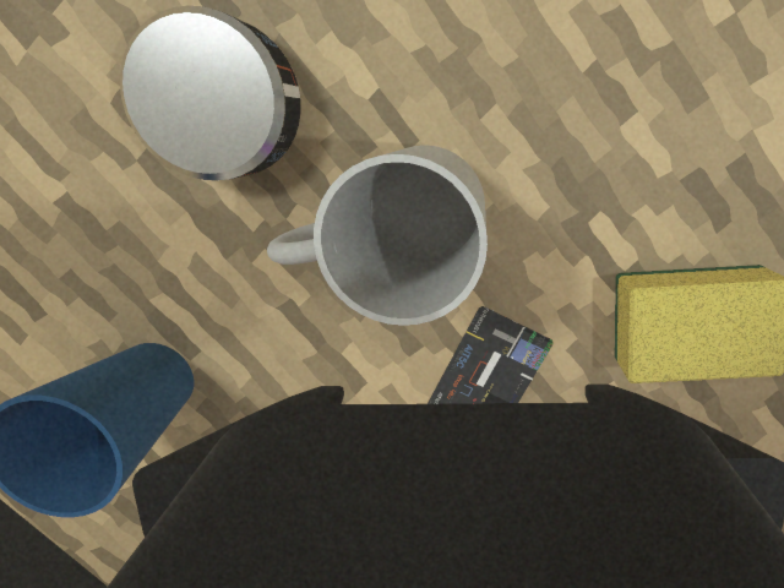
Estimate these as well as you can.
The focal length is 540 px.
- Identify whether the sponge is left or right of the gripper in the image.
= right
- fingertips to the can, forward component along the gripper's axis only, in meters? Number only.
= 0.165
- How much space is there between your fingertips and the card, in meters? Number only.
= 0.210
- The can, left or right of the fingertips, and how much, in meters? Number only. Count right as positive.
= -0.129
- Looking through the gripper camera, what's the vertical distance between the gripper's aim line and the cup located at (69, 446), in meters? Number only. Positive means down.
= +0.112
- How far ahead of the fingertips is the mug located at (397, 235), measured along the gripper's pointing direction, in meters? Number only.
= 0.192
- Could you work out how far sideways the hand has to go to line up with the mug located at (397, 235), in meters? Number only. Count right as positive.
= -0.040
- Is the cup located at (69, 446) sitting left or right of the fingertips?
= left
